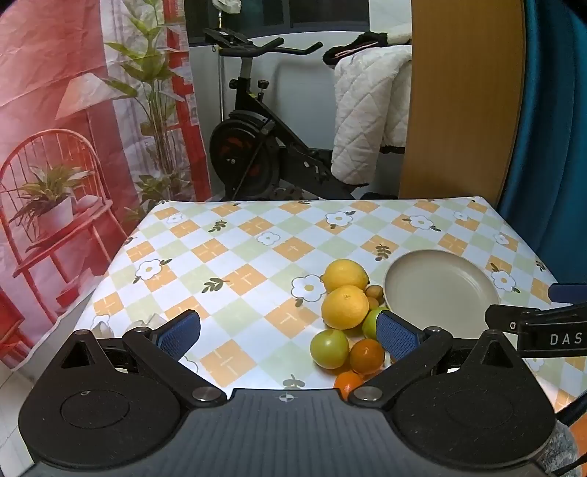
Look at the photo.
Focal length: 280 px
Quick check: the green fruit at [329, 346] wider than 6 centimeters?
[A] No [B] Yes
=> A
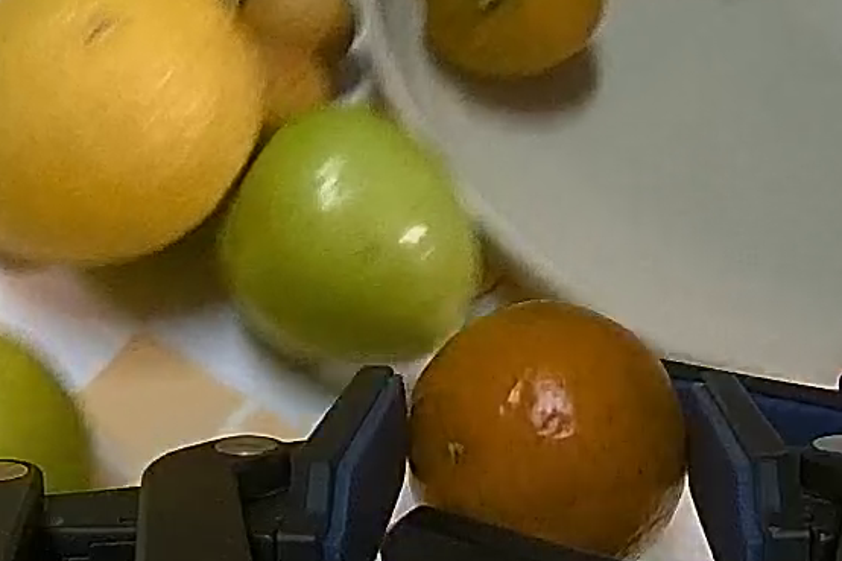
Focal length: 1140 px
Quick check: the green apple at [351, 256] wider than 6.6 centimeters?
[A] No [B] Yes
=> A
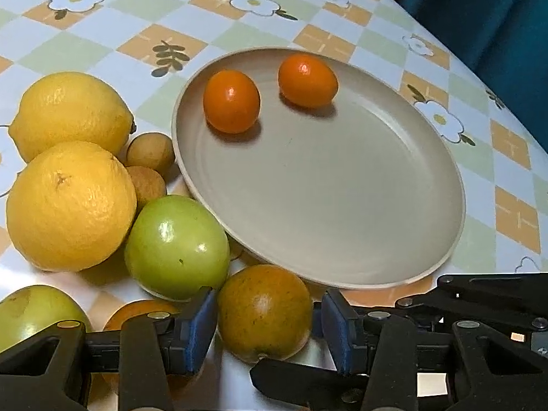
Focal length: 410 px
Quick check: the small round orange mandarin at [232, 101] wider than 2.1 centimeters?
[A] Yes [B] No
=> A
